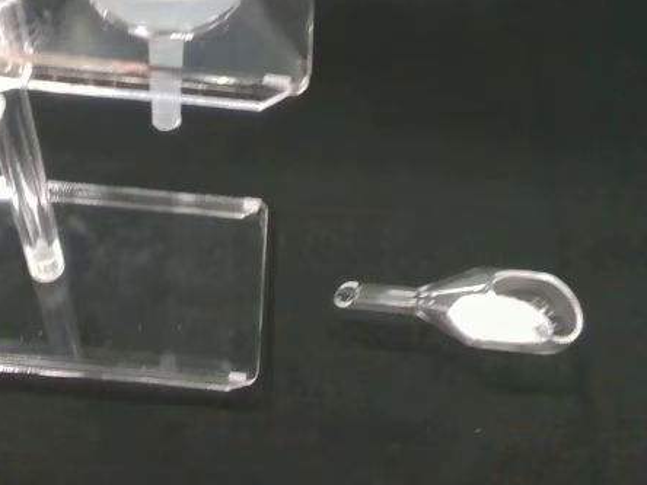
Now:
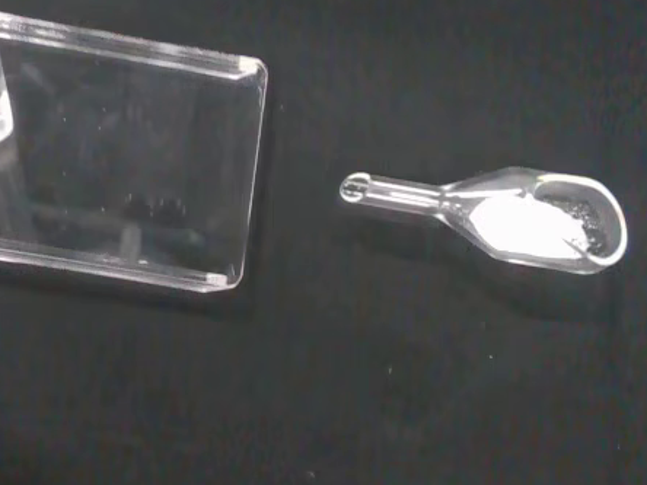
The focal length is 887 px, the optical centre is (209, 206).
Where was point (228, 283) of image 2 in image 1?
[246, 380]
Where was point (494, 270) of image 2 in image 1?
[473, 356]
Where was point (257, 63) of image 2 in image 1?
[258, 202]
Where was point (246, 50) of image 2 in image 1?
[250, 193]
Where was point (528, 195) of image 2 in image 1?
[489, 291]
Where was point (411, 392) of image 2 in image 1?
[410, 464]
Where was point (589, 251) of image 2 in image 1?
[554, 334]
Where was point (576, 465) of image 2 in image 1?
out of view
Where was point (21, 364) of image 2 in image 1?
[78, 460]
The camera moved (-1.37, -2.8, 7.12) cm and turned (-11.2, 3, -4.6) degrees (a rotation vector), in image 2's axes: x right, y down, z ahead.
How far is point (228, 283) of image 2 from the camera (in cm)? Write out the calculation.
Same point in image 1: (246, 380)
Lens distortion: small
With the camera's turn undone = (246, 380) rotated by (11.2, -3, 4.6) degrees = (192, 205)
Shift in y = 205 - 283 = -78 px
Pixels from centre = 205 - 206 = -1 px
Depth = (focal length * move down - pixels from centre * move ahead) / shift = (887 * (-2.8) - (-1) * 7.12) / (-78) = (-2483.6 - (-7.12)) / (-78) = -2476.48 / (-78) = 31.7 cm
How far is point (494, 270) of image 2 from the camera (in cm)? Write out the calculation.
Same point in image 1: (473, 356)
Lens distortion: small
With the camera's turn undone = (473, 356) rotated by (11.2, -3, 4.6) degrees = (414, 199)
Shift in x = 414 - 494 = -80 px
Pixels from centre = 414 - 209 = 205 px
Depth = (focal length * move right - pixels from centre * move ahead) / shift = (887 * (-1.37) - 205 * 7.12) / (-80) = (-1215.19 - 1459.6) / (-80) = -2674.79 / (-80) = 33.4 cm
